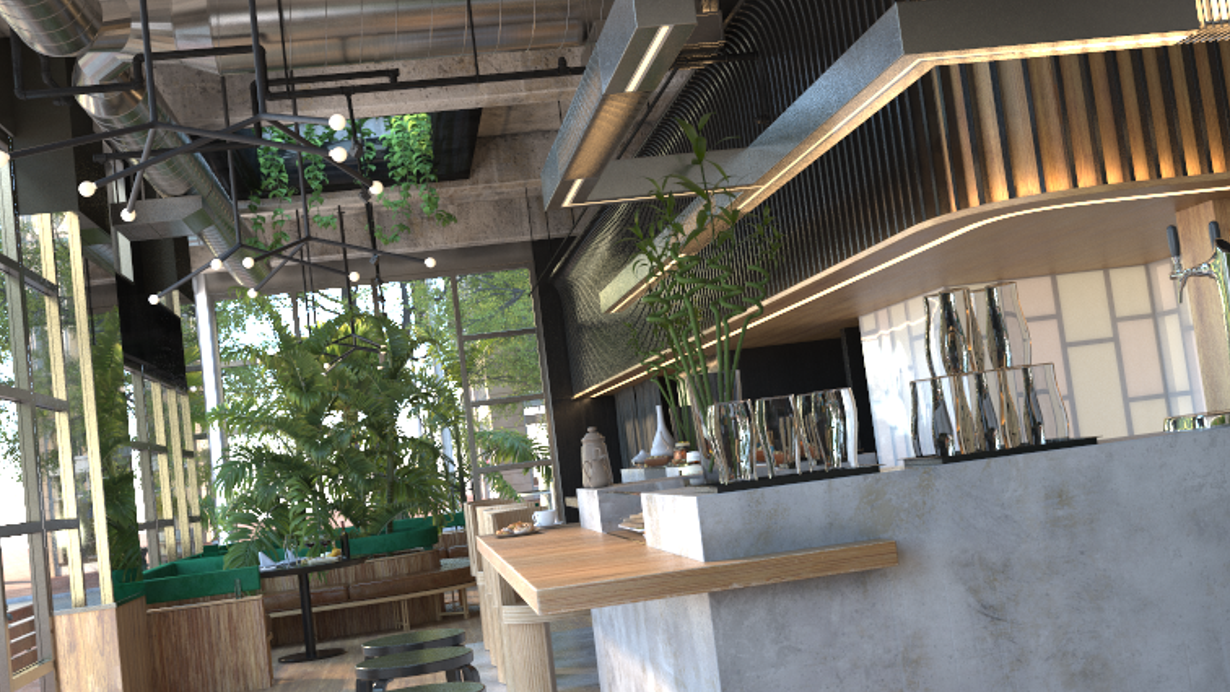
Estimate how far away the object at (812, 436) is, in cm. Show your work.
Opposite edges: (807, 394), (814, 470)
True size ≈ 19.0 cm
Apparent size = √((814 - 807)² + (470 - 394)²) = 76 px
Focal length ≈ 1440 px
Depth = focal length × true size / apparent size = 1440 × 19.0 / 76 = 360.0 cm
